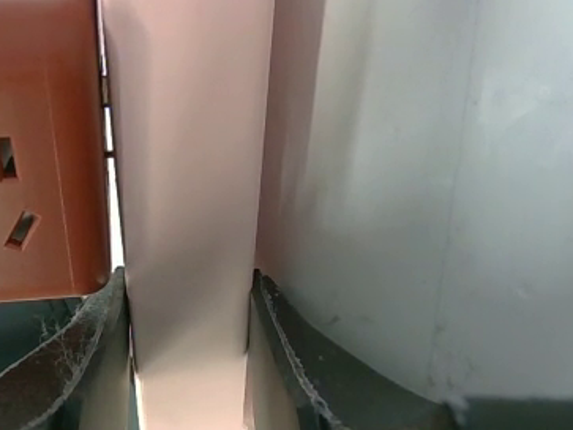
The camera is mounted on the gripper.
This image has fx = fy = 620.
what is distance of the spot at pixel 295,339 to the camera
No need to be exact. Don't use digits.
Ten centimetres.

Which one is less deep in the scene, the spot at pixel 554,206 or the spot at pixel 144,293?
The spot at pixel 554,206.

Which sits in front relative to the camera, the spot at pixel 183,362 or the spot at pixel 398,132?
The spot at pixel 398,132.

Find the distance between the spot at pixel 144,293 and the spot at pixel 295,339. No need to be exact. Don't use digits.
Four centimetres.

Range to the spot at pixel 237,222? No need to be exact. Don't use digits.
Twelve centimetres.

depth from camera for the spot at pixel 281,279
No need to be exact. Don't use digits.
Fifteen centimetres.

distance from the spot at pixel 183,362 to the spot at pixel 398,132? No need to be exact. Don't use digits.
Seven centimetres.

